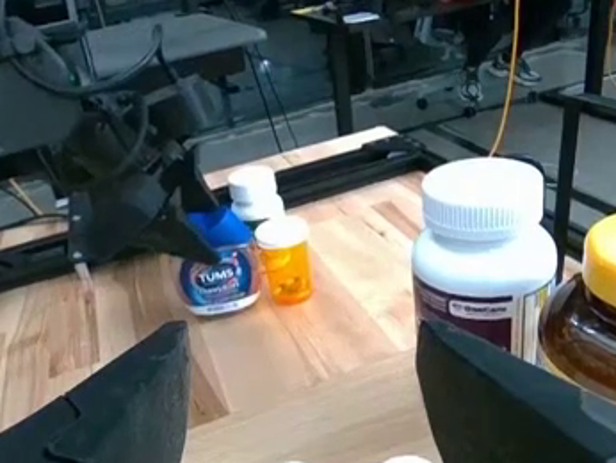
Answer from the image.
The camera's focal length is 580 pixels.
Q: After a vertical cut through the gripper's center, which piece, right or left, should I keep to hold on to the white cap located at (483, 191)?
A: right
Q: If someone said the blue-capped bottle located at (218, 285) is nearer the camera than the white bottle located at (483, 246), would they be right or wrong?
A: wrong
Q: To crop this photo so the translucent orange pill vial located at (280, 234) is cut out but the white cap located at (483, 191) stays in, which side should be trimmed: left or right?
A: left
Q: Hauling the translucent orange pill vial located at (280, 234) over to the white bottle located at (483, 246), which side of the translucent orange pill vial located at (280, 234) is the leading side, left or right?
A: right
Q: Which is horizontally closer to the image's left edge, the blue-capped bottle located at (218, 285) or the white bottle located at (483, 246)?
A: the blue-capped bottle
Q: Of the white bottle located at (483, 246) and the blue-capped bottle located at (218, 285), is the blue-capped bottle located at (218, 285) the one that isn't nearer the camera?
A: yes
